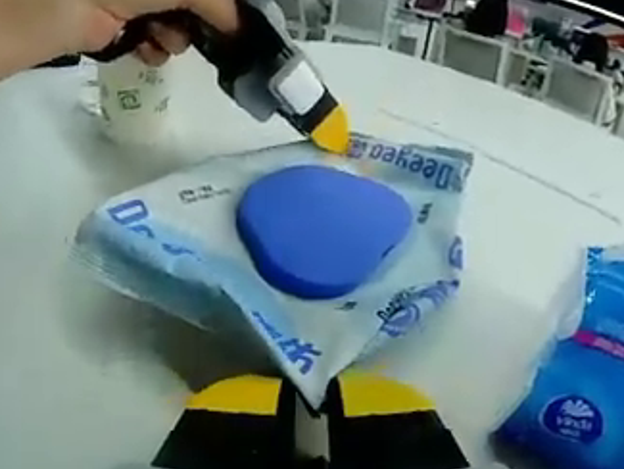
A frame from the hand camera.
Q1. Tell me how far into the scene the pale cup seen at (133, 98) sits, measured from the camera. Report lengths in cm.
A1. Approximately 25.7 cm

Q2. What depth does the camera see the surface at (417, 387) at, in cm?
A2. Approximately 14.4 cm

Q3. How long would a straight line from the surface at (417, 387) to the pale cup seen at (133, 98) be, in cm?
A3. Approximately 25.3 cm

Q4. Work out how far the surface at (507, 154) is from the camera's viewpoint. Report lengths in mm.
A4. Approximately 395 mm

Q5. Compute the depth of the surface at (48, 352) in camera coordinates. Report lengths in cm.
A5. Approximately 12.4 cm

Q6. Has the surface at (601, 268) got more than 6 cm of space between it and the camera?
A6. Yes

